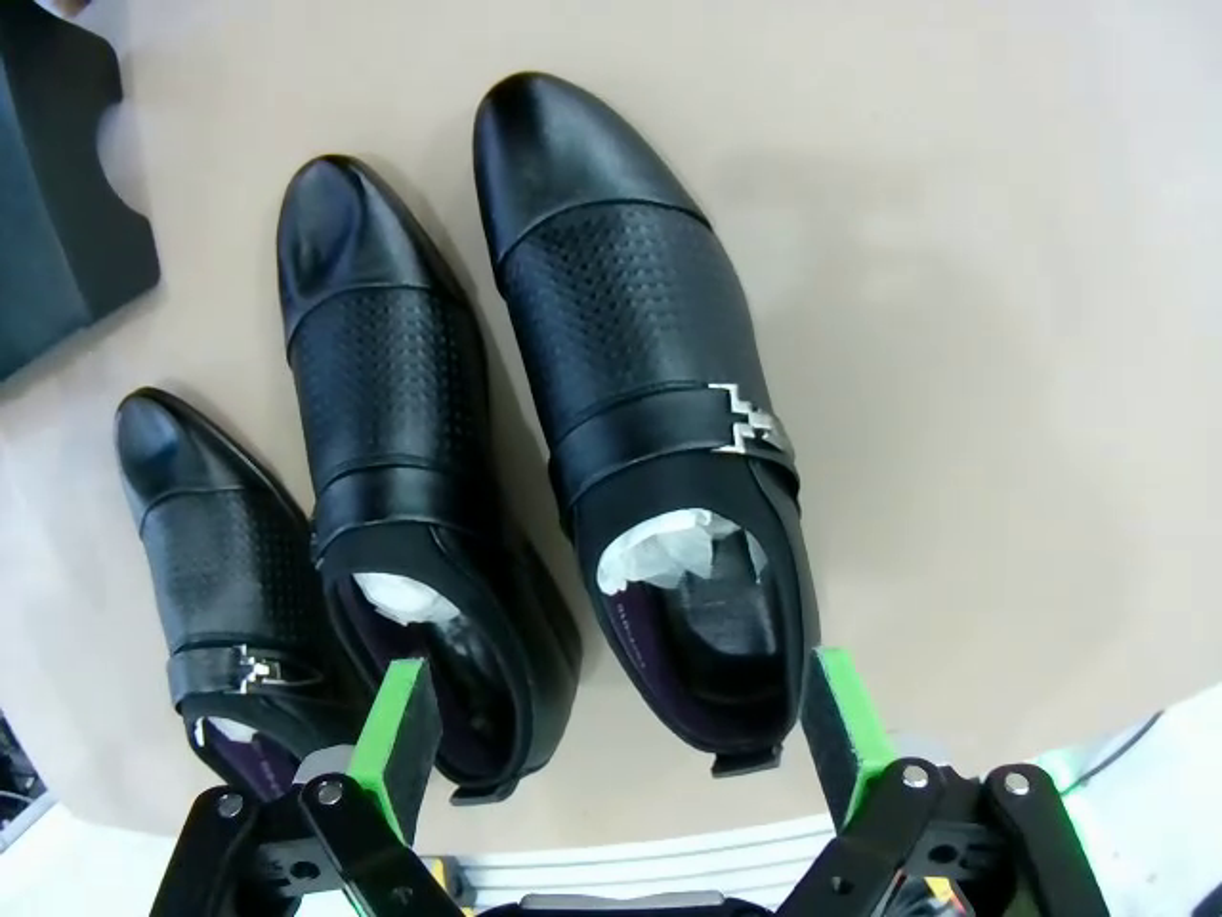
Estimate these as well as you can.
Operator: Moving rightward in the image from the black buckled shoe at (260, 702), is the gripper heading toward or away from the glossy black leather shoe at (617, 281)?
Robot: toward
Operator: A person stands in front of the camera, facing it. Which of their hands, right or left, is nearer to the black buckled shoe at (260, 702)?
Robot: right
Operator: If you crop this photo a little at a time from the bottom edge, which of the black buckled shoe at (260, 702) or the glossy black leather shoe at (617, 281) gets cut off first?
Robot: the black buckled shoe
